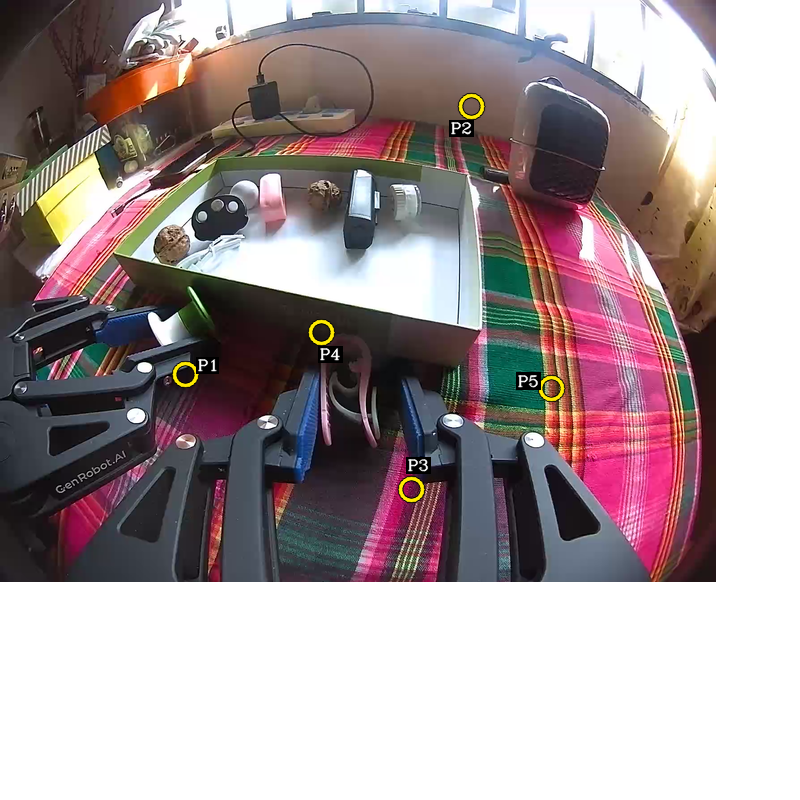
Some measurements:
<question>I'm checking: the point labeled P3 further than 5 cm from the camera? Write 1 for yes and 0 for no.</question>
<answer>1</answer>
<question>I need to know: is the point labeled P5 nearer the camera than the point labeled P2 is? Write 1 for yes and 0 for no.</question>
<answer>1</answer>
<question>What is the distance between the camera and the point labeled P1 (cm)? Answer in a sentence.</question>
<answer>The point labeled P1 sits about 10.6 cm away.</answer>
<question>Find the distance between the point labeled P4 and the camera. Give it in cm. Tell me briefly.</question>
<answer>13.3 cm or so.</answer>
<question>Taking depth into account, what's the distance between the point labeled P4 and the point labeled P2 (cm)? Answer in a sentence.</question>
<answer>I'd say 47.6 cm.</answer>
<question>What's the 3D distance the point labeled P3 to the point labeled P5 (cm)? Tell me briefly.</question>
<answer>Roughly 9.2 cm in a straight line.</answer>
